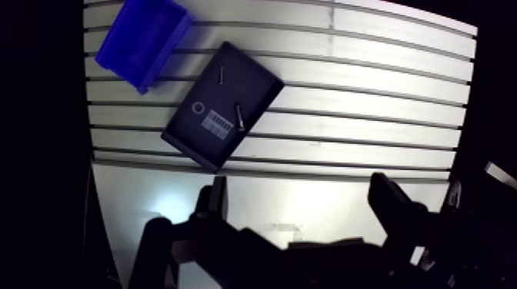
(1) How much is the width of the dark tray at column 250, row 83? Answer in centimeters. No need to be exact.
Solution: Around 13 cm, I'd say.
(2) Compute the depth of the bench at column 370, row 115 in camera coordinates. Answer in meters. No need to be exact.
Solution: Roughly 0.52 m.
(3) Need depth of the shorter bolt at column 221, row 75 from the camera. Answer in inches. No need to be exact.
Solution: The depth is 20 in.
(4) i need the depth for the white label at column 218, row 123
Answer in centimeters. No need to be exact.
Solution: Approximately 54 cm.
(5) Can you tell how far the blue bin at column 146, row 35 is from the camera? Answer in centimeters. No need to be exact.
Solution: Approximately 49 cm.
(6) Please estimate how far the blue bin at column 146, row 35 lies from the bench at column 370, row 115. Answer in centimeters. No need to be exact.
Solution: I'd say 44 cm.
